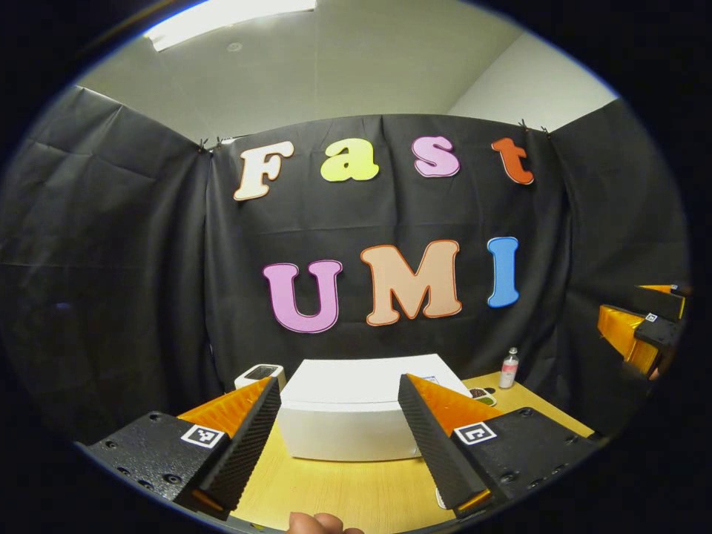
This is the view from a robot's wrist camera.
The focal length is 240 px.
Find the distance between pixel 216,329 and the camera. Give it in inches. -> It's 32.4 in away.
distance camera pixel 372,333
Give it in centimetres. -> It's 79.4 cm away.
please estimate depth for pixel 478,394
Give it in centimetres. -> It's about 62.7 cm away.
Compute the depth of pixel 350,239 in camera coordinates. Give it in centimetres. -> 82.3 cm or so.
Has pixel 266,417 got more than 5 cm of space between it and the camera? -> yes
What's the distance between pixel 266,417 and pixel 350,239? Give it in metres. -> Estimated: 0.750 m.
